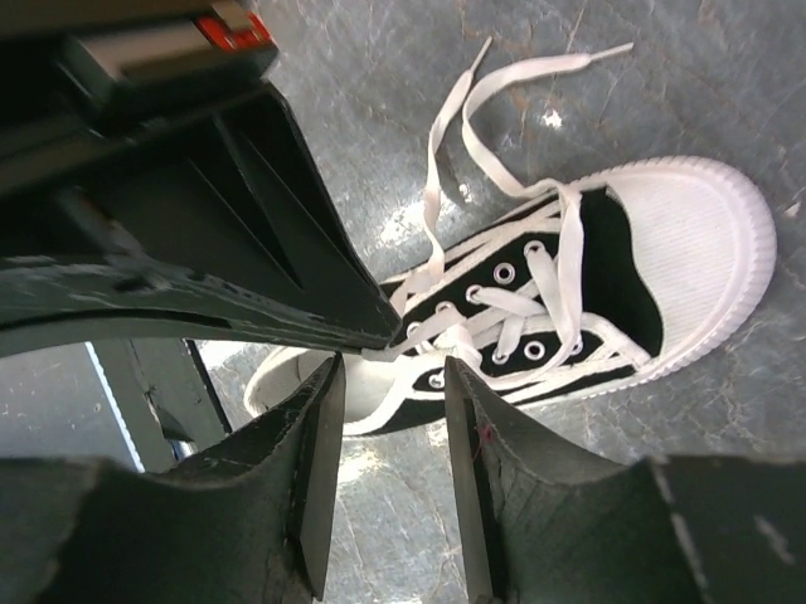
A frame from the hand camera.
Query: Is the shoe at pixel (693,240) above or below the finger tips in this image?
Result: The shoe at pixel (693,240) appears above the finger tips in the image.
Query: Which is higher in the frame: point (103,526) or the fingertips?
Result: In the frame, the fingertips appear higher than point (103,526).
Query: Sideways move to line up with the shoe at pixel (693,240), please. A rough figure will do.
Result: My estimate is 5 inches right.
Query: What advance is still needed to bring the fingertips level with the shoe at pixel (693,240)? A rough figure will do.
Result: Still 2 inches.
